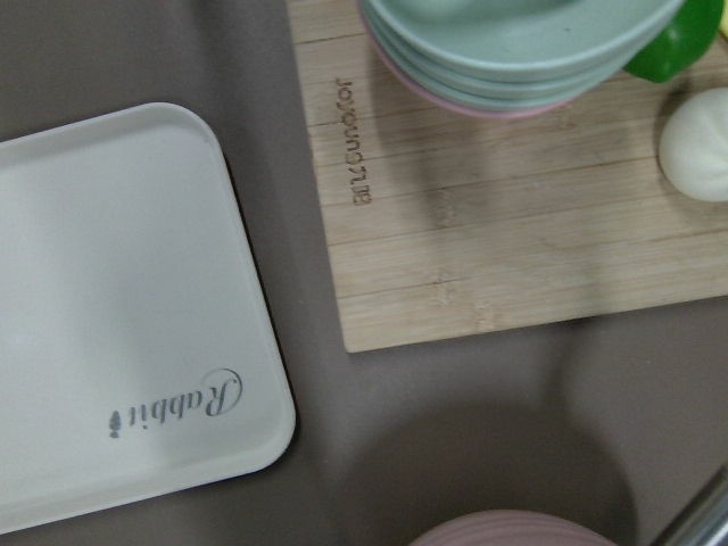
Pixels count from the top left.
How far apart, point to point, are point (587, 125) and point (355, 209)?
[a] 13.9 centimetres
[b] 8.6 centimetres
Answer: [a] 13.9 centimetres
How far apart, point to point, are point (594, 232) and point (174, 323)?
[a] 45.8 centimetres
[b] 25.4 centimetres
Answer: [b] 25.4 centimetres
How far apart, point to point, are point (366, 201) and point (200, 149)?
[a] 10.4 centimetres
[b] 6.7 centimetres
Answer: [a] 10.4 centimetres
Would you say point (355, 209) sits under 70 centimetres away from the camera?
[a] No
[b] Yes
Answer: [b] Yes
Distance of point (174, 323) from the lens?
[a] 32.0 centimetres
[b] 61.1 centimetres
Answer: [a] 32.0 centimetres
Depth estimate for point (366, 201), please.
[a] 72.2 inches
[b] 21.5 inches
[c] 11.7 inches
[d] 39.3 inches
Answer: [c] 11.7 inches
